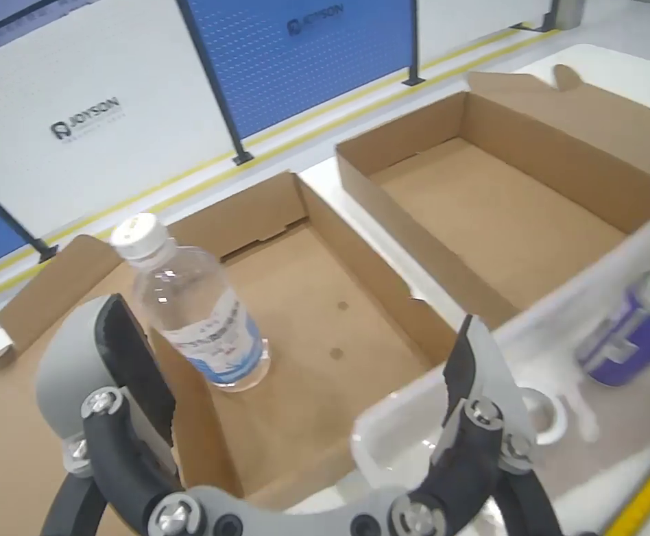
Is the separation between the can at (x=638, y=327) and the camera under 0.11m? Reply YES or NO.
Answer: NO
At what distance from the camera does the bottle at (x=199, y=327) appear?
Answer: 0.223m
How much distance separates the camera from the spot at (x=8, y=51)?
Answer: 1.458m
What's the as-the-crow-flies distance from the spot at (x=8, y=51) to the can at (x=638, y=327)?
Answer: 2.423m
